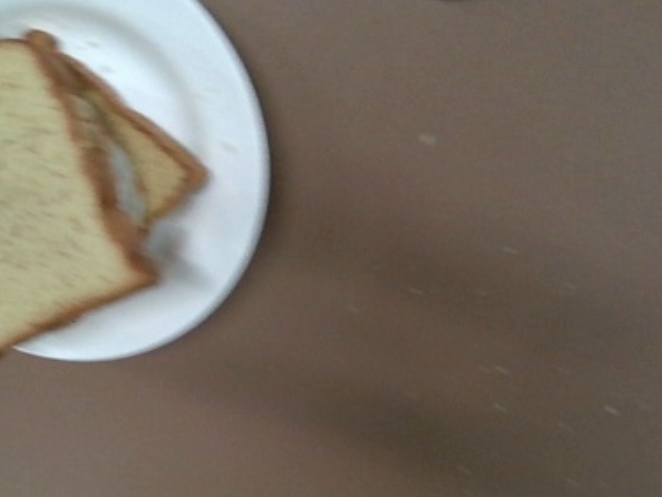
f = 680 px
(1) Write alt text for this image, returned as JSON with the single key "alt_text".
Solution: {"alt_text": "Blurry overhead view of a sandwich on a white plate at the left, on a brown surface dotted with pale specks"}
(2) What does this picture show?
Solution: A slightly blurry view from above shows a sandwich made with sliced bread on a round white plate, set on a brown surface scattered with small pale specks.
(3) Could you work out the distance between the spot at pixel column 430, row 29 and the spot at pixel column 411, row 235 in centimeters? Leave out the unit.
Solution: 11.0
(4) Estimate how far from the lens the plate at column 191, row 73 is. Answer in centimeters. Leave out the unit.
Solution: 34.3
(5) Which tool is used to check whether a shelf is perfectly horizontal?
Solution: A spirit level
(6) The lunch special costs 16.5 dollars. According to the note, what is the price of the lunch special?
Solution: The lunch special costs 16.5 dollars.
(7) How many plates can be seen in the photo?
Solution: There is one plate.
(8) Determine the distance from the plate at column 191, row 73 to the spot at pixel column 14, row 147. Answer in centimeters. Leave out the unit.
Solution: 9.3
